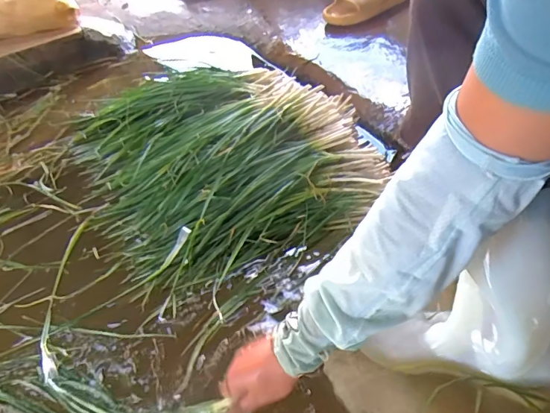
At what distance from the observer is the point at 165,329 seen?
1.783 feet

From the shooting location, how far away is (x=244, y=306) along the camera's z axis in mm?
550

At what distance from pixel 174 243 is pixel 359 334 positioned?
344 mm

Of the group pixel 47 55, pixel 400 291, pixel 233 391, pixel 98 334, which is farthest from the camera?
pixel 47 55

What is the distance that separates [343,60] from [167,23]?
672 millimetres

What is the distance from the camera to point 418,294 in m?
0.366

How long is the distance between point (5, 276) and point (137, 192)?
0.235 metres

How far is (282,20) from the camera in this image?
1.188 metres

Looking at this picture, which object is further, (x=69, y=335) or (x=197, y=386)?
(x=69, y=335)

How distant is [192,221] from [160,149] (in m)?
0.200

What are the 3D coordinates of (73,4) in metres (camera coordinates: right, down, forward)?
(-0.588, -0.588, 1.221)

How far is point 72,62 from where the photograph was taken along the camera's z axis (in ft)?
3.871

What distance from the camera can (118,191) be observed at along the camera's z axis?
747mm

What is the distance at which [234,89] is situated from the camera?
0.866 meters

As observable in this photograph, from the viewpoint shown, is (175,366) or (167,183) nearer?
(175,366)

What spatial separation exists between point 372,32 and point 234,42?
39.8cm

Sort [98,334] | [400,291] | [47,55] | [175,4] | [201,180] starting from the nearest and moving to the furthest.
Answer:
[400,291] → [98,334] → [201,180] → [47,55] → [175,4]

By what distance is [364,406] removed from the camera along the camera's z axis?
1.620 ft

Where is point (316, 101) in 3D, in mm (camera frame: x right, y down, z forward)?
(71, -180, 718)

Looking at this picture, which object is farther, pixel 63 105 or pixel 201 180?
pixel 63 105

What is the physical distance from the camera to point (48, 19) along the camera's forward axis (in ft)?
4.024

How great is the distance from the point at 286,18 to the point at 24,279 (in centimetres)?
95.5

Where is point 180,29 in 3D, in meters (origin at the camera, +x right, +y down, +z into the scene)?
(-0.291, -0.546, 1.291)
